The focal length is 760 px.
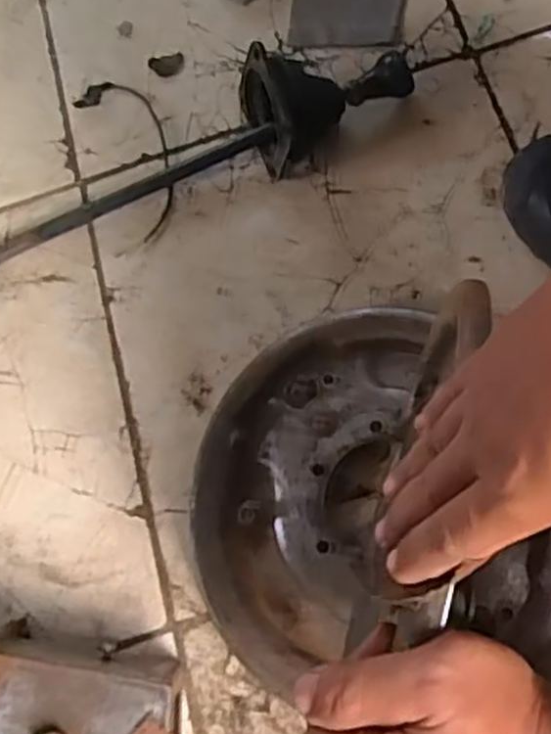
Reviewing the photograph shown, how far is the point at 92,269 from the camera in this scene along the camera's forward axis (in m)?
0.720

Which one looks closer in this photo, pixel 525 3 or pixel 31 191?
pixel 525 3

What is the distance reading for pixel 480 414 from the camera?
0.281 m

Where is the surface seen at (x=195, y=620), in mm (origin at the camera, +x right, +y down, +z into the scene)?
(-58, 191, 672)

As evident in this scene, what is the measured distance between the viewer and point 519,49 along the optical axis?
660 mm

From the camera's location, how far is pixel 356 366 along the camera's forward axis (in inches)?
25.22

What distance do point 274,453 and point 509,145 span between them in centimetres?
34.2

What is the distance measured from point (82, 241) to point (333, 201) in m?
0.235

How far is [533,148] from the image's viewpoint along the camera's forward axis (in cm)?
60.0

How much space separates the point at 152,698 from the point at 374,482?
21.8 centimetres

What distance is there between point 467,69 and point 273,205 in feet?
0.744

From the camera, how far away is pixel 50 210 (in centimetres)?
72.9

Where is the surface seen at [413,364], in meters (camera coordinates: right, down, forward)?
(0.116, -0.006, 0.634)

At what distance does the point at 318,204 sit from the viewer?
2.261 feet

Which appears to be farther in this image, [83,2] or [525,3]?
[83,2]

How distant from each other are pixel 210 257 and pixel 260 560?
260mm

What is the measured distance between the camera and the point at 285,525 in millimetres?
641

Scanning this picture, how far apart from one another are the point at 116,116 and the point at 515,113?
38.5 centimetres

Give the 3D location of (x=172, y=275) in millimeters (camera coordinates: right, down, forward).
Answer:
(-92, -89, 710)

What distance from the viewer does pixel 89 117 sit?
73.4 centimetres
